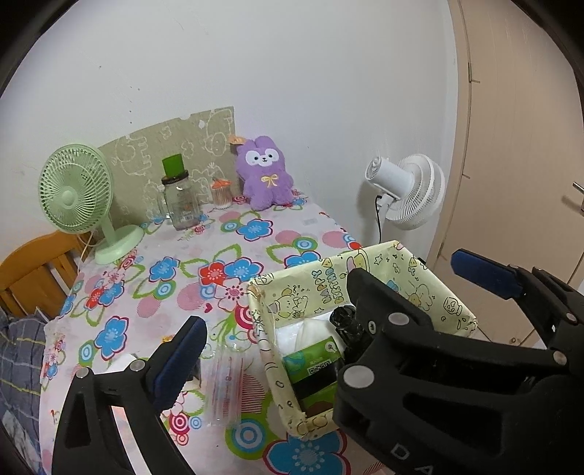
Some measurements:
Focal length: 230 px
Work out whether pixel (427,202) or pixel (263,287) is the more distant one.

pixel (427,202)

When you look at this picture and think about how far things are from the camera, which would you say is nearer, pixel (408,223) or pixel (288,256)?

pixel (288,256)

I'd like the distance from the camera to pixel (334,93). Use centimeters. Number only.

58.8

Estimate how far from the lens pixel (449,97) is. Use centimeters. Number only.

69.6

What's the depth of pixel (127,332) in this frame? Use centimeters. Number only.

27.9

